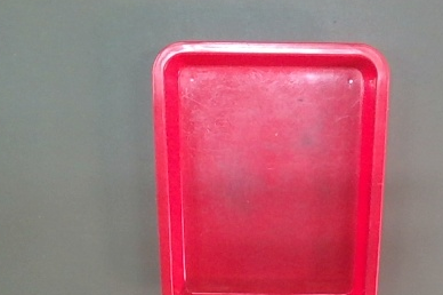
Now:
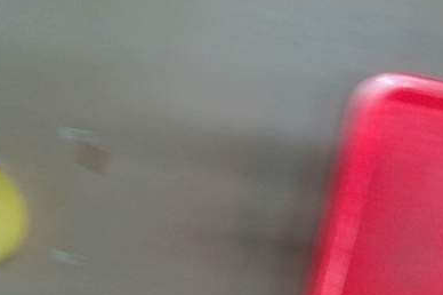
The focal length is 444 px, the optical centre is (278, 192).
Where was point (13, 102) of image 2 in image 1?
out of view
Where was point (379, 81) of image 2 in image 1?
[163, 51]
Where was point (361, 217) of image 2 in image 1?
[188, 162]
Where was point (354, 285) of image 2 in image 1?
[198, 219]
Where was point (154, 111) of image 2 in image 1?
[9, 111]
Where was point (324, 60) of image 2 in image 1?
[128, 45]
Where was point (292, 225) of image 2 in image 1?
[138, 180]
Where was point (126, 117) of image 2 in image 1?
out of view
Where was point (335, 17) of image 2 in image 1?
[127, 11]
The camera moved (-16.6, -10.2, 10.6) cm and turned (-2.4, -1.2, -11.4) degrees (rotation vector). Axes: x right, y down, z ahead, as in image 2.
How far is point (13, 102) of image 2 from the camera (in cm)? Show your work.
Same point in image 1: out of view, so can't triangulate
Depth ~ 42.9 cm
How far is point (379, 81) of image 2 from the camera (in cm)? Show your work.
Same point in image 1: (163, 51)
Lens distortion: small
With the camera's turn undone = (163, 51) rotated by (2.4, 1.2, 11.4) degrees = (203, 12)
Parallax in x = 203 - 379 = -176 px
Pixels from centre = 203 - 278 = -75 px
Depth = (focal length * move right - pixels from centre * move ahead) / parallax = (444 * (-16.6) - (-75) * 10.6) / (-176) = (-7370.4 - (-795)) / (-176) = -6575.4 / (-176) = 37.4 cm
